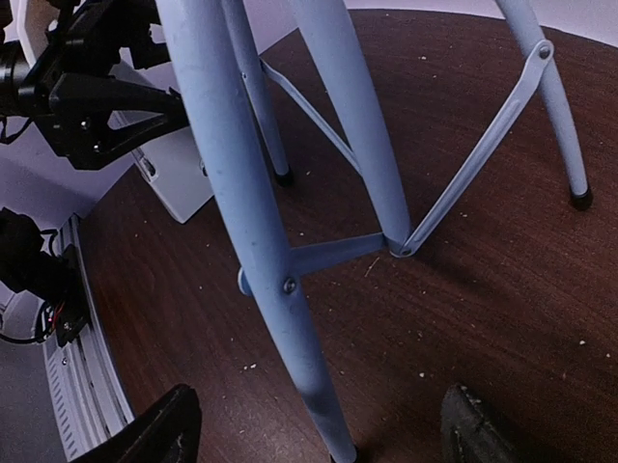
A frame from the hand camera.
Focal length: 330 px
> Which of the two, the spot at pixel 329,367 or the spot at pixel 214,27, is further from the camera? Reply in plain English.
Between the spot at pixel 329,367 and the spot at pixel 214,27, the one lying at greater depth is the spot at pixel 329,367.
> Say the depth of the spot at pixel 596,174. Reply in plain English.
The distance from the camera to the spot at pixel 596,174 comes out to 20.4cm.
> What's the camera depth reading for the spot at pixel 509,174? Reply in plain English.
The distance from the camera to the spot at pixel 509,174 is 24.0cm.
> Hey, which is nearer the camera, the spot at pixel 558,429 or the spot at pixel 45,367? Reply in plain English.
Between the spot at pixel 558,429 and the spot at pixel 45,367, the lens is nearest to the spot at pixel 558,429.
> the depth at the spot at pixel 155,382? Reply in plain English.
Seen from the camera, the spot at pixel 155,382 lies at a depth of 25.1cm.
